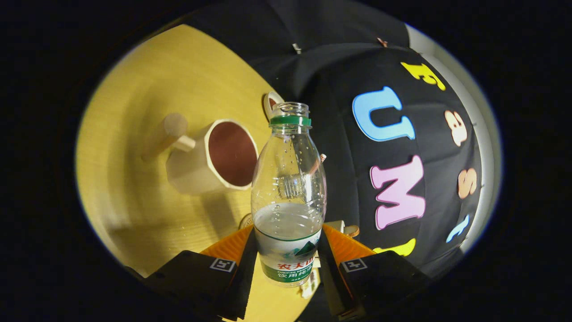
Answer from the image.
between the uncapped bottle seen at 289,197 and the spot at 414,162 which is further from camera The spot at 414,162 lies farther out.
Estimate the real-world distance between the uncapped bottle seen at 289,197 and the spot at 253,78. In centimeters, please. Roughly 66.6 cm.
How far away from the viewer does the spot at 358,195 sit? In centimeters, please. About 60.1 cm.
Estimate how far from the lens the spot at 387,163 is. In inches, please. Somewhere near 22.0 in.
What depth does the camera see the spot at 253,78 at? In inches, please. The camera is 20.7 in from the spot at 253,78.
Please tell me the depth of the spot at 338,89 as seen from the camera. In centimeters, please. About 65.2 cm from the camera.
